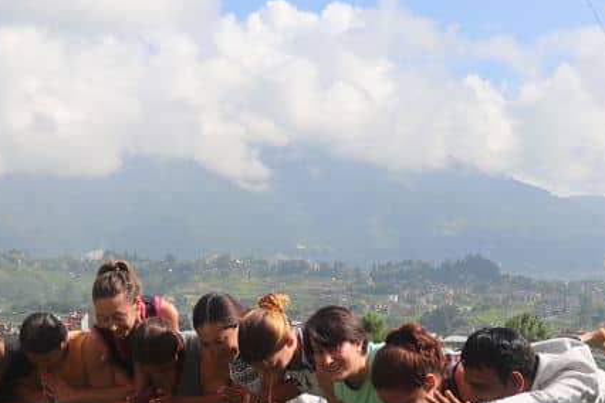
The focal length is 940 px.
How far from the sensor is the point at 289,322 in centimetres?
519

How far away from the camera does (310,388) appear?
17.1ft

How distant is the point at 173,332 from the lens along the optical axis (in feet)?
18.3

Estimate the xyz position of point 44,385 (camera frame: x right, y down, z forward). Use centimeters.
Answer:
(-159, 114, 568)

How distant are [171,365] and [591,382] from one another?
265 centimetres

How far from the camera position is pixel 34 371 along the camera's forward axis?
18.9 feet

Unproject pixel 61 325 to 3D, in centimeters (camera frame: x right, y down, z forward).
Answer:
(-147, 76, 566)

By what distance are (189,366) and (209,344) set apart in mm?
244

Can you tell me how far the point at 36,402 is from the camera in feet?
18.8

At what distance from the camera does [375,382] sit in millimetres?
4482

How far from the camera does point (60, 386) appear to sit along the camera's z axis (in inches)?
223

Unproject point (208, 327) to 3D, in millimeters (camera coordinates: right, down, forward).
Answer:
(-550, 734, 5421)

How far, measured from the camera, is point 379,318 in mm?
39146

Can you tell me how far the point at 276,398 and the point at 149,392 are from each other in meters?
0.89

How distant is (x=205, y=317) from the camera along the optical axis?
5.42 m
